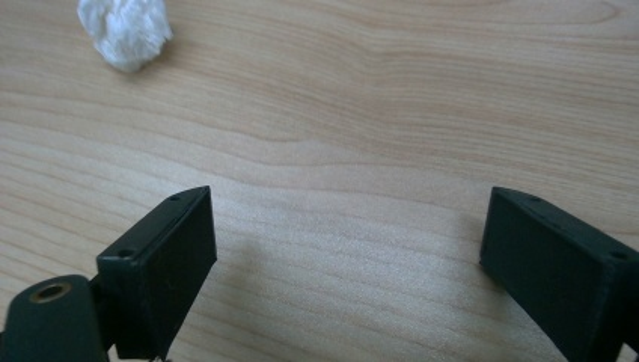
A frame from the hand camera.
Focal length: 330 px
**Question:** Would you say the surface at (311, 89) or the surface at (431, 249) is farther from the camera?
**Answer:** the surface at (311, 89)

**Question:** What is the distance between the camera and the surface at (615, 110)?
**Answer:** 12 cm

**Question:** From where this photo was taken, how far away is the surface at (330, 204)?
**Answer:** 12 cm

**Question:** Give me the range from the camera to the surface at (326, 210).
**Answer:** 12 cm

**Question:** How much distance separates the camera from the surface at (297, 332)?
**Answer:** 10 cm

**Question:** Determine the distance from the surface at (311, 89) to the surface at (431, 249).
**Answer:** 8 cm

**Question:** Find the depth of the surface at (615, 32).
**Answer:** 14 cm

